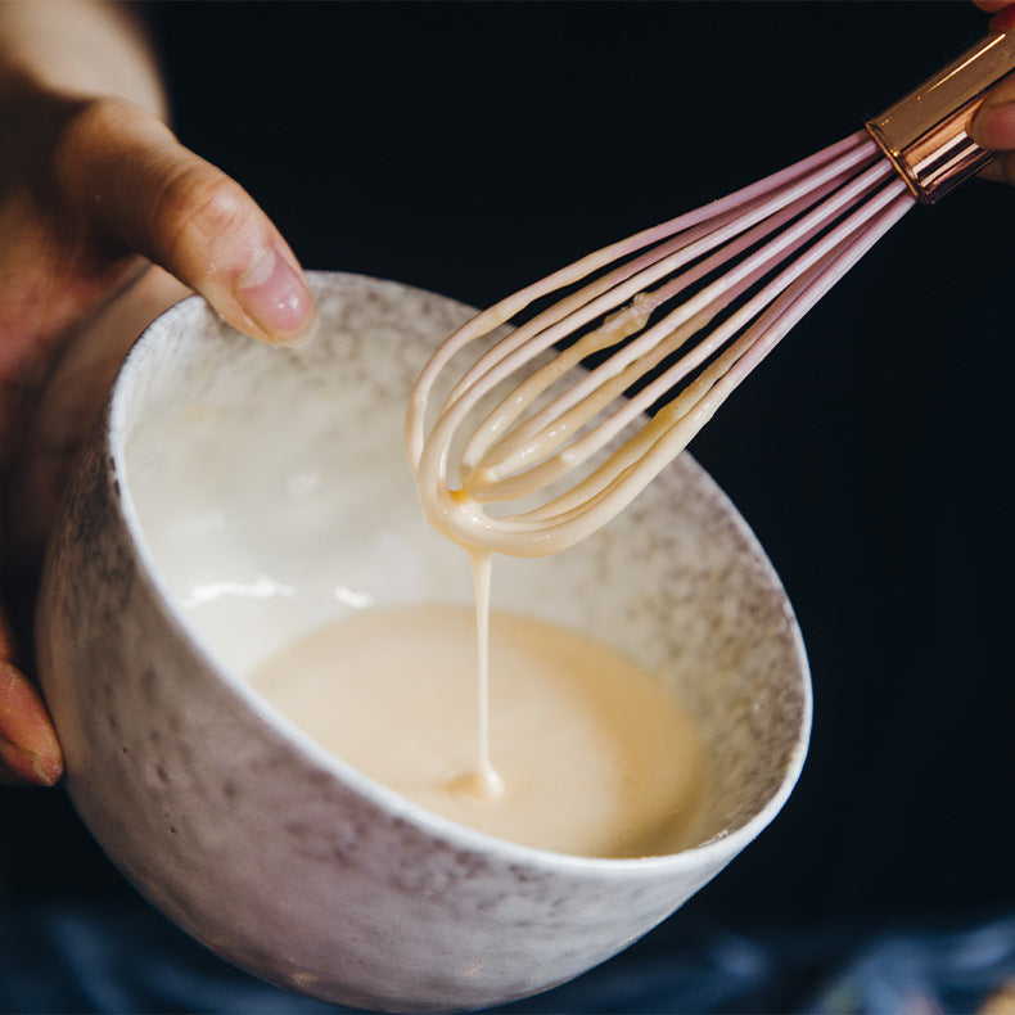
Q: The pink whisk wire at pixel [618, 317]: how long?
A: about 0.116m
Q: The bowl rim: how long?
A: about 0.130m
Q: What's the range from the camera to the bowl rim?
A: about 0.257m
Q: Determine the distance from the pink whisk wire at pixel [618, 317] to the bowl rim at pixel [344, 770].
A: about 0.125m
